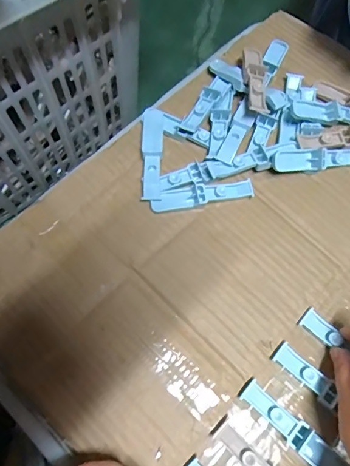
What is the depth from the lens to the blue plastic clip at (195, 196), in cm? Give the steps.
Edges: (149, 204), (251, 184)
Physical span parallel to the image plane ≈ 10.1 cm
Apparent span = √((251 − 149)² + (204 − 184)²) = 104 px
Focal length ≈ 370 px
Distance from the camera = focal length × physical span / apparent span = 370 × 10.1 / 104 = 35.9 cm
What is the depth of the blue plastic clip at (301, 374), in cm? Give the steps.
Edges: (276, 348), (337, 401)
Physical span parallel to the image plane ≈ 6.8 cm
Apparent span = √((337 − 276)² + (401 − 348)²) = 81 px
Distance from the camera = focal length × physical span / apparent span = 370 × 6.8 / 81 = 31.1 cm
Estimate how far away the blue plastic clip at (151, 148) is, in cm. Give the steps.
Edges: (154, 108), (149, 200)
Physical span parallel to the image plane ≈ 9.4 cm
Apparent span = √((154 − 149)² + (200 − 108)²) = 92 px
Distance from the camera = focal length × physical span / apparent span = 370 × 9.4 / 92 = 37.8 cm
